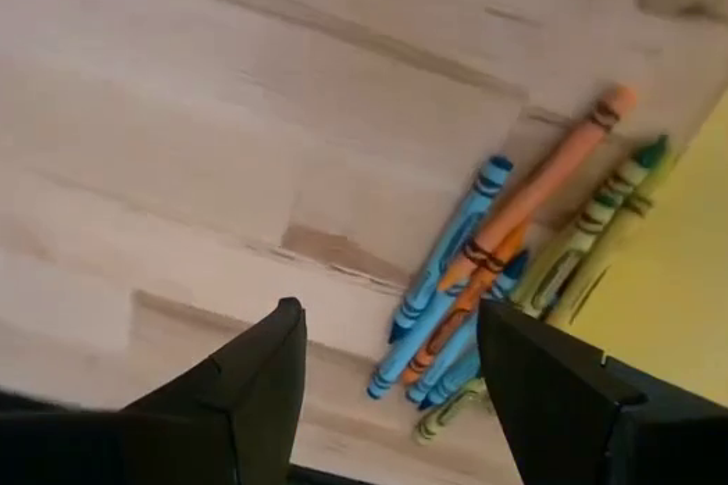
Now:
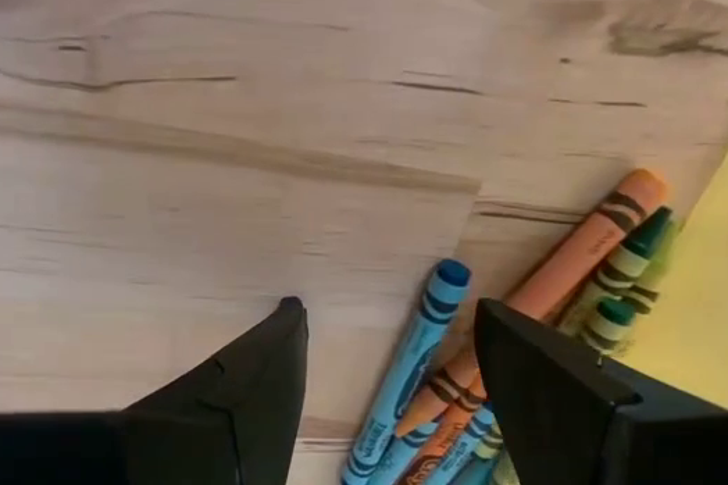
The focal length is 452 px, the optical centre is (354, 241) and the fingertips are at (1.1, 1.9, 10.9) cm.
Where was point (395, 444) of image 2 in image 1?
[438, 293]
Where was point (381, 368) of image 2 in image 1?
[442, 227]
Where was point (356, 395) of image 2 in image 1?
[419, 246]
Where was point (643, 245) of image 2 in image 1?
[646, 161]
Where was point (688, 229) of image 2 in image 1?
[682, 156]
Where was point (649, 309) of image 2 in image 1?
[645, 214]
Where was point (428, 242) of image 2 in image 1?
[486, 132]
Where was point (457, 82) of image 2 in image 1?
[525, 15]
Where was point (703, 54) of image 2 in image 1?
[707, 19]
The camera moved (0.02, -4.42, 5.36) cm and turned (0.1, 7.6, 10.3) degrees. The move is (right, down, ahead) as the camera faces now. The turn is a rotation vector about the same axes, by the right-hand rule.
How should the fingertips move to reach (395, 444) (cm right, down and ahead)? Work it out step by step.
In image 1: (438, 293)
Lens distortion: small
Corrected for the turn = (438, 293) rotated by (-0.1, -7.6, -10.3) degrees = (385, 283)
Parallax in y = 283 - 444 = -161 px
Pixels from centre = 283 - 241 = 42 px
Depth = (focal length * move down - pixels from centre * move ahead) / parallax = (452 * (-4.42) - 42 * 5.36) / (-161) = (-1997.84 - 225.12) / (-161) = -2222.96 / (-161) = 13.8 cm
Right of the camera = (x - centre x) * depth / focal length = (395 - 354) * 13.8 / 452 = 1.3 cm
Down from the camera = (y - centre y) * depth / focal length = (444 - 241) * 13.8 / 452 = 6.2 cm
From the fingertips = (right, down, depth) - fingertips = (1.3, 6.2, 13.8) - (1.1, 1.9, 10.9) = (0.2, 4.3, 2.9) cm
Between the fingers? no
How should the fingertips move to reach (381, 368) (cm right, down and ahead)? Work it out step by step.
In image 1: (442, 227)
Lens distortion: small
Corrected for the turn = (442, 227) rotated by (-0.1, -7.6, -10.3) degrees = (378, 218)
Parallax in y = 218 - 368 = -150 px
Pixels from centre = 218 - 241 = -23 px
Depth = (focal length * move down - pixels from centre * move ahead) / parallax = (452 * (-4.42) - (-23) * 5.36) / (-150) = (-1997.84 - (-123.28)) / (-150) = -1874.56 / (-150) = 12.5 cm
Right of the camera = (x - centre x) * depth / focal length = (381 - 354) * 12.5 / 452 = 0.7 cm
Down from the camera = (y - centre y) * depth / focal length = (368 - 241) * 12.5 / 452 = 3.5 cm
From the fingertips = (right, down, depth) - fingertips = (0.7, 3.5, 12.5) - (1.1, 1.9, 10.9) = (-0.4, 1.6, 1.6) cm
Between the fingers? no
